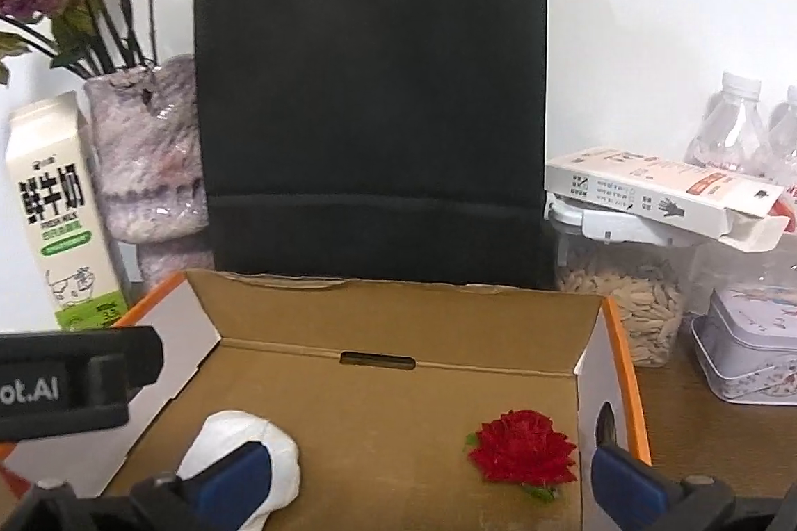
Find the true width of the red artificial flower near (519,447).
5.7cm
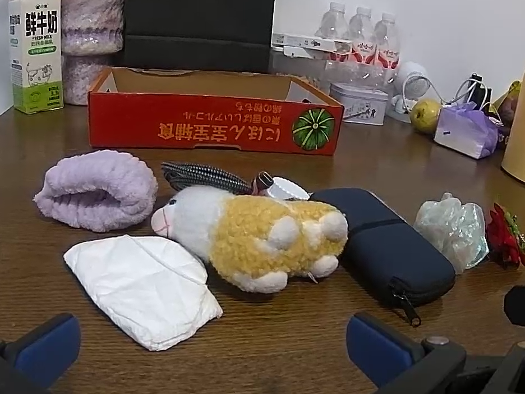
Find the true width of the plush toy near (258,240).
5.7cm
